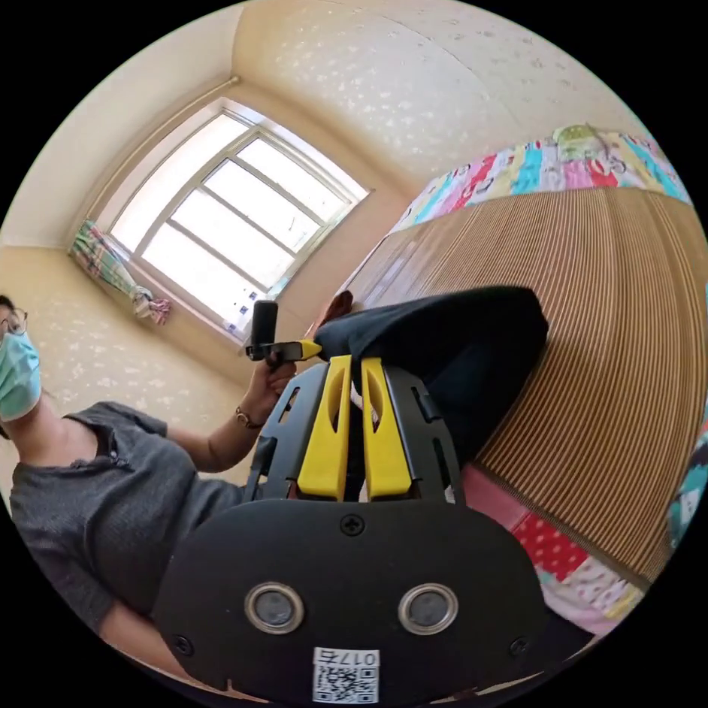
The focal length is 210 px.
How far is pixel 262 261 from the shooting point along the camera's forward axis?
5.220 feet

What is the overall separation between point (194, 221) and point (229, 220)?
350mm

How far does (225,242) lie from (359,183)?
4.129 ft

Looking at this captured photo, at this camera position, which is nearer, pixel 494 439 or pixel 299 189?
pixel 494 439

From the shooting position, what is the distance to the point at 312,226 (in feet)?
5.417

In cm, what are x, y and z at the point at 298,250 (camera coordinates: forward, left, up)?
(165.1, 47.6, 88.7)

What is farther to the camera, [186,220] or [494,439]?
[186,220]

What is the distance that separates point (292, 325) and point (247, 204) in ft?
3.895

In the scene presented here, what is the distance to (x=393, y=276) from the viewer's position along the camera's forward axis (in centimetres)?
78.5

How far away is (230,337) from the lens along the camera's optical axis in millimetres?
1541

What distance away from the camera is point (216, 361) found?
5.049ft

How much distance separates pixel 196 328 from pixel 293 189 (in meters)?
1.471

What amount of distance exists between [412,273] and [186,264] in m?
1.868

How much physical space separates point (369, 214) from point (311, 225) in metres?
0.509

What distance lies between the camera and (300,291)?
1589 mm

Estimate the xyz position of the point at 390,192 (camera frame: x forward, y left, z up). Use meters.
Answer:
(1.566, -0.327, 1.450)

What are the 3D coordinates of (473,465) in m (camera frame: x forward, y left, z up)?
(0.229, -0.160, -0.146)

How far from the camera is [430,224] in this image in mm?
794

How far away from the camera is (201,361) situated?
4.913 ft

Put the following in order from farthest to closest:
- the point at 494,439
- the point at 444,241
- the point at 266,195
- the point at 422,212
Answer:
1. the point at 266,195
2. the point at 422,212
3. the point at 444,241
4. the point at 494,439

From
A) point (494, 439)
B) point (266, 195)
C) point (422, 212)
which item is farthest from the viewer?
point (266, 195)

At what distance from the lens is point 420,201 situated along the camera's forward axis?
3.728ft

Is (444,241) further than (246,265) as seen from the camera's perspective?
No
